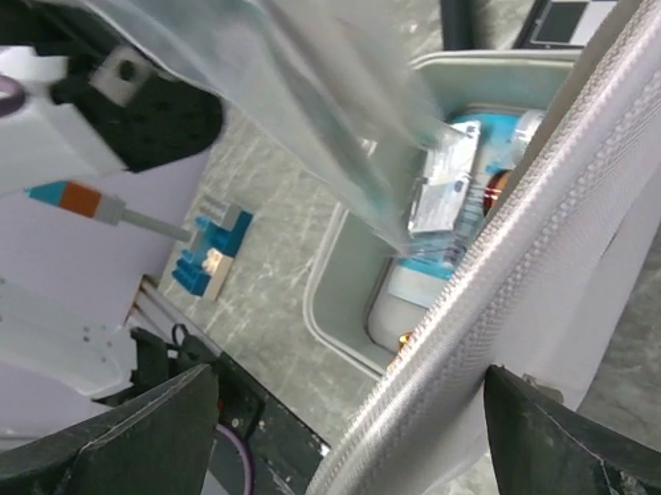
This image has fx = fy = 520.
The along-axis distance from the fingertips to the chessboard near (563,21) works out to 368 millimetres.
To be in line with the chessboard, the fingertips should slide 160 millimetres to the right.
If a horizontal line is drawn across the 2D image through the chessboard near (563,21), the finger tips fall below it.
